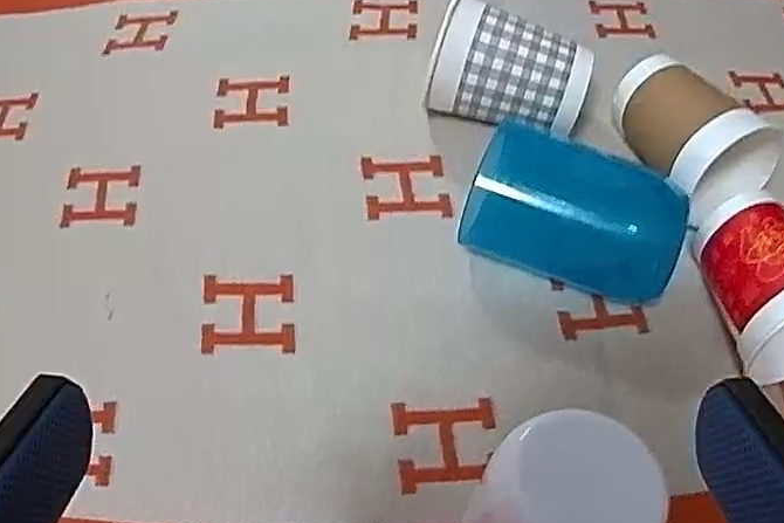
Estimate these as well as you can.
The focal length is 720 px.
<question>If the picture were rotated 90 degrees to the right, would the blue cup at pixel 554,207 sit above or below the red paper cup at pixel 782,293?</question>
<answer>above</answer>
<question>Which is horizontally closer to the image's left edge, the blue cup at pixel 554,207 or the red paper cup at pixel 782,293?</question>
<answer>the blue cup</answer>
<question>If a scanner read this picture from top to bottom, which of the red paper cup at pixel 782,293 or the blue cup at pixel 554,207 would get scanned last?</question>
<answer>the red paper cup</answer>
